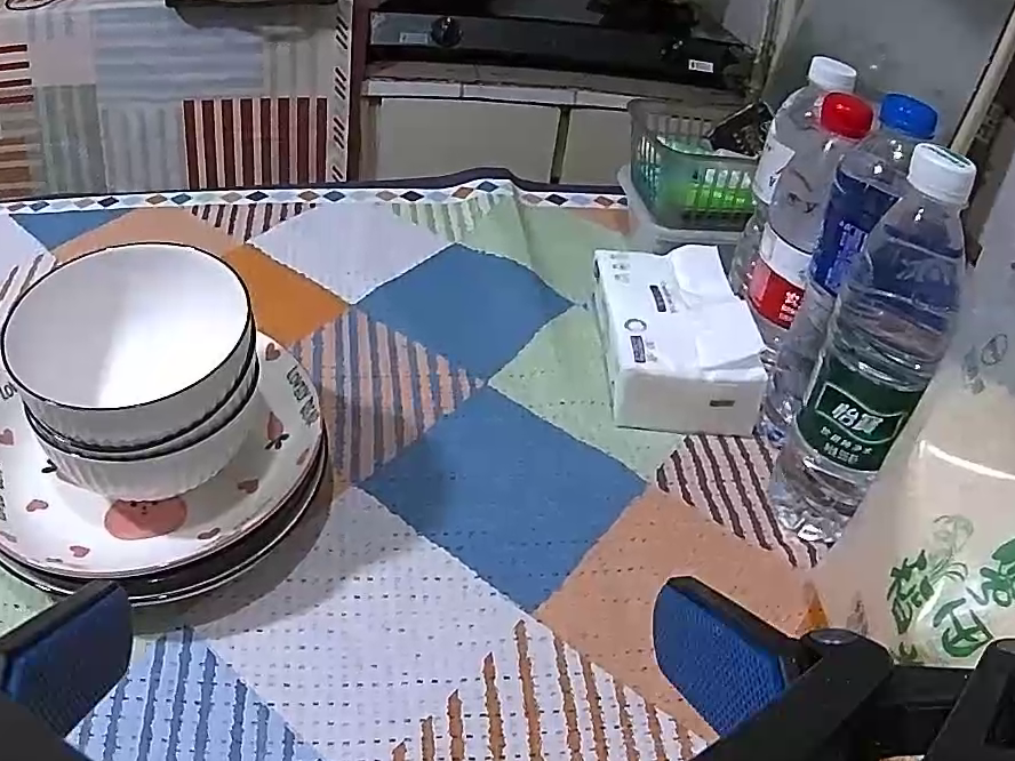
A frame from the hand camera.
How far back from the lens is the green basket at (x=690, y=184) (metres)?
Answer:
Approximately 0.583 metres.
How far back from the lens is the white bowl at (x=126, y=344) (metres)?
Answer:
Approximately 0.375 metres.
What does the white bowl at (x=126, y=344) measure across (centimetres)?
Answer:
It measures about 10.9 centimetres.
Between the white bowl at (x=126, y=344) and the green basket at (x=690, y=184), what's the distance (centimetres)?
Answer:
41.8 centimetres
